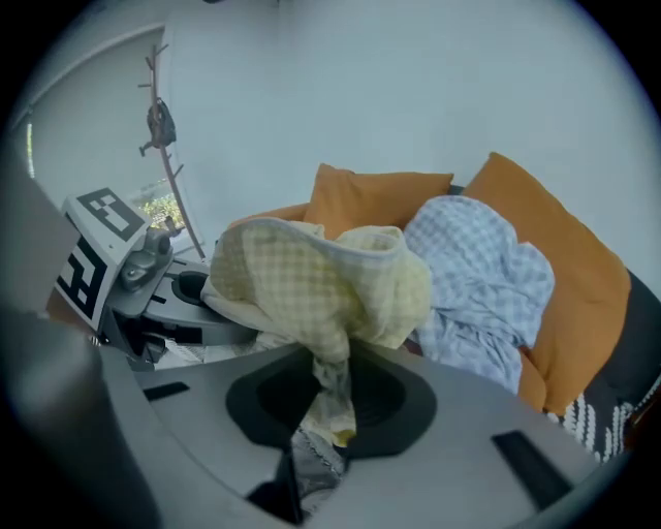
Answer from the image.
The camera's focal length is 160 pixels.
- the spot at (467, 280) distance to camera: 18.2 cm
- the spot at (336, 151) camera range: 77.8 cm
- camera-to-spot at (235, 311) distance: 10.9 cm
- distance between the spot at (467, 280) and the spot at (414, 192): 30.9 cm
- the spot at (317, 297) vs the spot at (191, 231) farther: the spot at (191, 231)
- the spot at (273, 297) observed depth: 9.2 cm
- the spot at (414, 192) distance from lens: 39.0 cm
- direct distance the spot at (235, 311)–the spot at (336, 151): 96.1 cm
